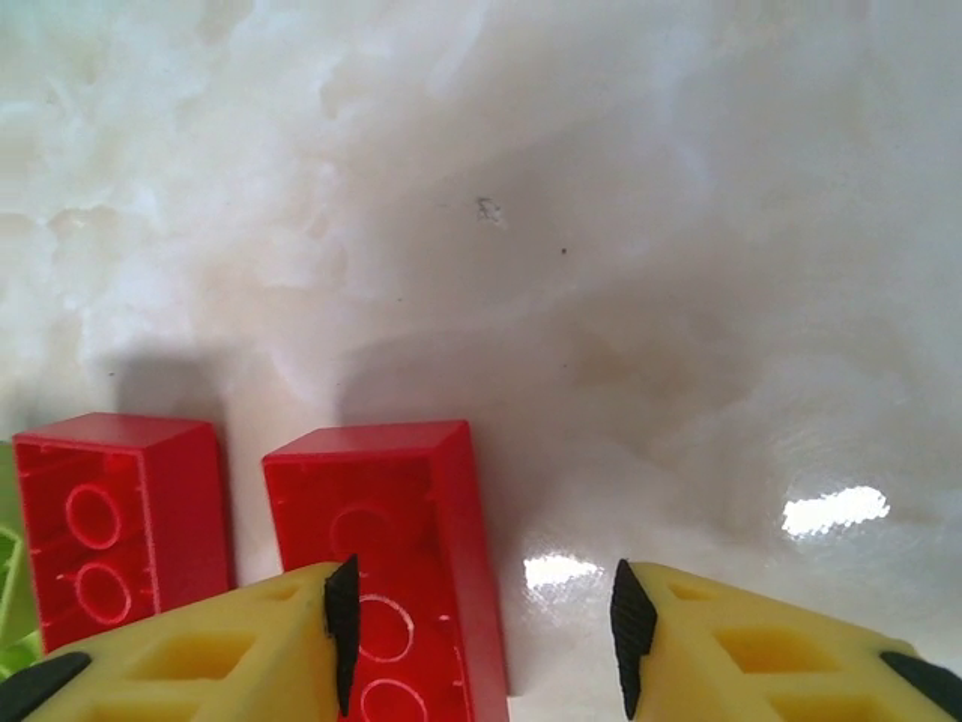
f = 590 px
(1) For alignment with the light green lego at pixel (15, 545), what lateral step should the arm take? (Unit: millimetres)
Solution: left 100
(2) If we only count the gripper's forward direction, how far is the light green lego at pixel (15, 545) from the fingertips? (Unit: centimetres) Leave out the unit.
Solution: 2.8
